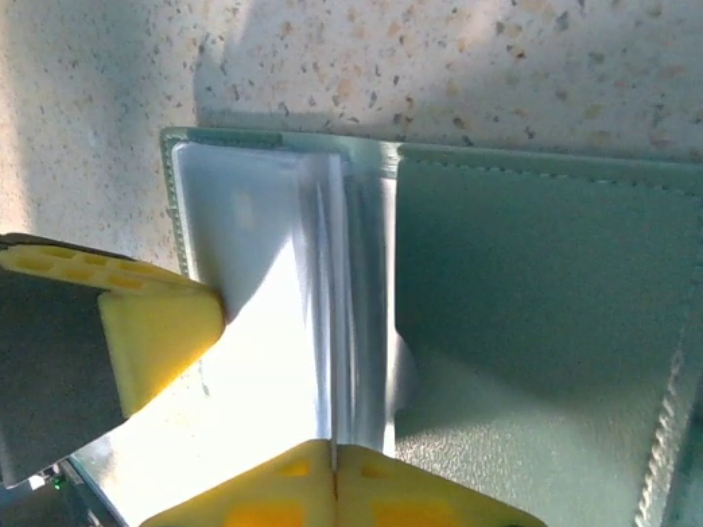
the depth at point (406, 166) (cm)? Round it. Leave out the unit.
12

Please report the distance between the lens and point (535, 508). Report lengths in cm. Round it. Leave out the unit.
11

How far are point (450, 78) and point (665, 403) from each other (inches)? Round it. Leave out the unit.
3

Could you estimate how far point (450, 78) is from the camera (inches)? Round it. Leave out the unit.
4

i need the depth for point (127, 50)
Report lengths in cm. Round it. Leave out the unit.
19

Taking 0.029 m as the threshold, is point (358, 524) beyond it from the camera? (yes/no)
Yes

